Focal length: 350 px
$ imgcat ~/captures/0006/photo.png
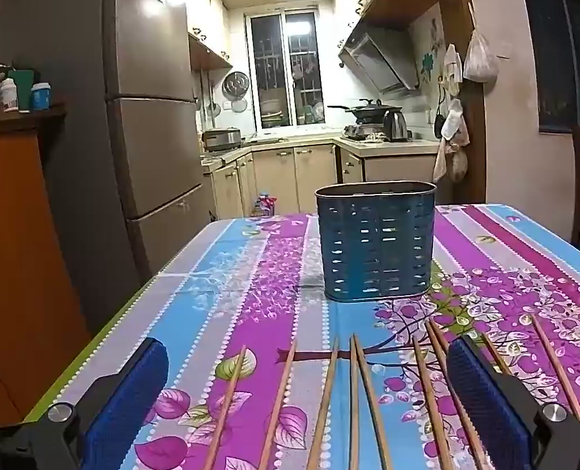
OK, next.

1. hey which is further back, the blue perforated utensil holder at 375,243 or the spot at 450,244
spot at 450,244
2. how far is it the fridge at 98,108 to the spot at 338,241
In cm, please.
81.3
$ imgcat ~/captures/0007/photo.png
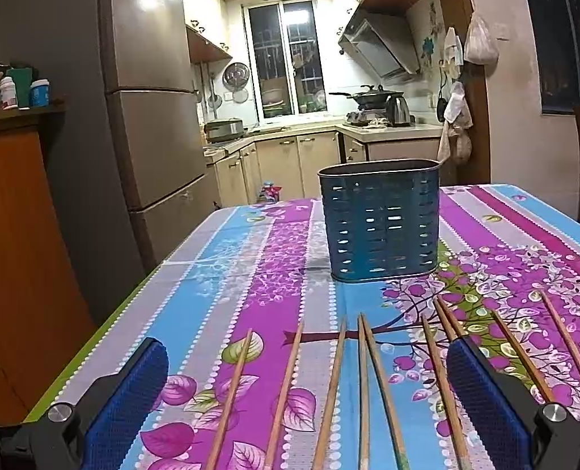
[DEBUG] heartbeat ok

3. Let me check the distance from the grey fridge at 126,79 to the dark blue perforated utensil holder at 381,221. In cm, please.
82.6
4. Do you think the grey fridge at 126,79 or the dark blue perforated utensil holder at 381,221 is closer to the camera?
dark blue perforated utensil holder
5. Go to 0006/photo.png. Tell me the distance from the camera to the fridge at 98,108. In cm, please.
83.0
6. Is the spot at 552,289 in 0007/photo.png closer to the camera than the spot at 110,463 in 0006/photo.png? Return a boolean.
false
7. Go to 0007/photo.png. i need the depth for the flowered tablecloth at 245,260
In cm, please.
56.0
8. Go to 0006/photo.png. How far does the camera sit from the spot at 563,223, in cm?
155.2
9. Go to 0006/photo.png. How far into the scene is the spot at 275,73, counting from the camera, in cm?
345.5
